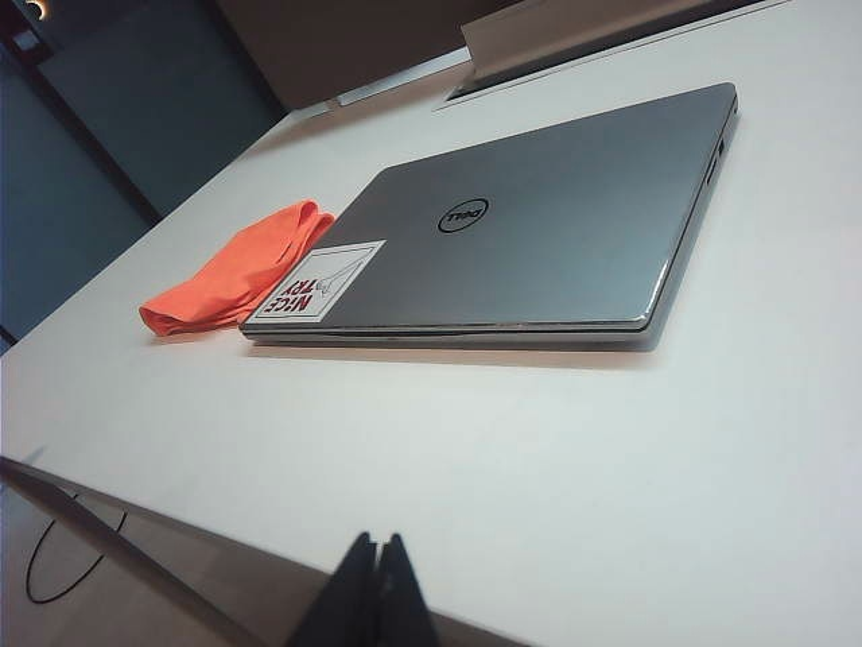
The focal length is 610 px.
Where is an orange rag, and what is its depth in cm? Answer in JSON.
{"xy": [240, 275], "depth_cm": 58.4}
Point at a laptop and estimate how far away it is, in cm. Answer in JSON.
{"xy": [548, 236], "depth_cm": 36.2}
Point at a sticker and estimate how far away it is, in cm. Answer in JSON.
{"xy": [310, 290], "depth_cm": 46.2}
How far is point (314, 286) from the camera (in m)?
0.465
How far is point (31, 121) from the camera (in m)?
1.949
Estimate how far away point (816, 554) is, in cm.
18.8
